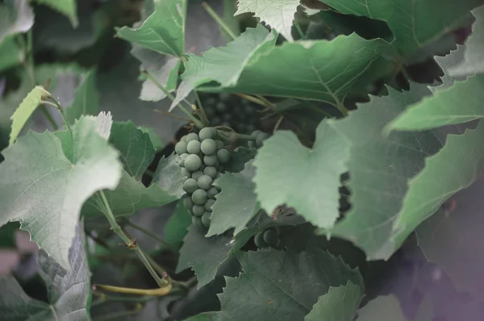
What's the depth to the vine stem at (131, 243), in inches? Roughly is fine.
28
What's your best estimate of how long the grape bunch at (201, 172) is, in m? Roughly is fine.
0.09
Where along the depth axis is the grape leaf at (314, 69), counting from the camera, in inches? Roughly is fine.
26
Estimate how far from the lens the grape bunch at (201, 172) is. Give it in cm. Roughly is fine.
72
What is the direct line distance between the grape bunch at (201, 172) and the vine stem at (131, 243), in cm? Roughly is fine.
9
